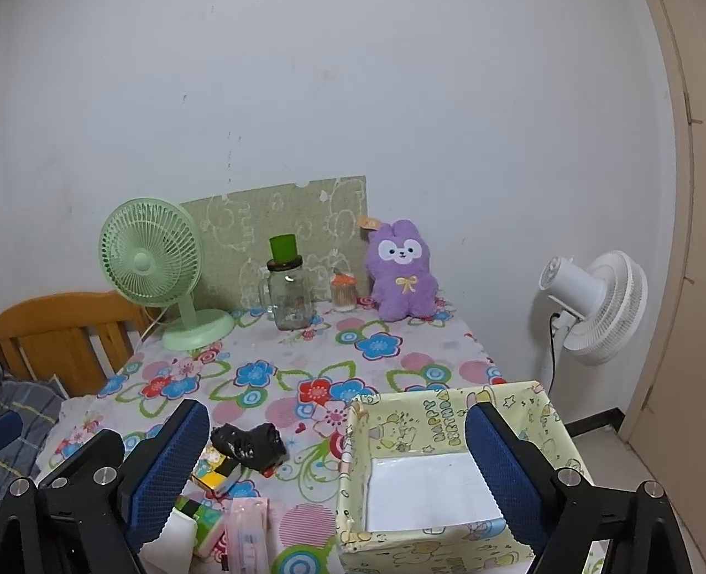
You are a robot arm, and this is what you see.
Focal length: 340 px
Question: Any idea how far the yellow box @ (450,408) is from the spot at pixel (408,255)?
A. 42.1 cm
B. 28.0 cm
C. 63.1 cm
D. 18.7 cm
Answer: A. 42.1 cm

Question: Is the yellow box @ (450,408) farther from the camera than the spot at pixel (528,468), or is it the other way around?
A. the yellow box @ (450,408)
B. the spot at pixel (528,468)
Answer: A. the yellow box @ (450,408)

Question: What depth does the camera see the spot at pixel (414,194) at?
A. 21.5 cm
B. 40.1 cm
C. 139.0 cm
D. 74.7 cm
Answer: D. 74.7 cm

Question: How far into the scene is the spot at pixel (531,321), counting from the camera?
A. 153.0 cm
B. 87.4 cm
Answer: B. 87.4 cm

Question: whether the spot at pixel (408,255) is farther from the viewer than the spot at pixel (534,371)
A. Yes
B. No
Answer: B. No

Question: Tell me how far into the scene the spot at pixel (222,208) sits, measured from the camera.
A. 73.1 cm
B. 150.0 cm
Answer: A. 73.1 cm

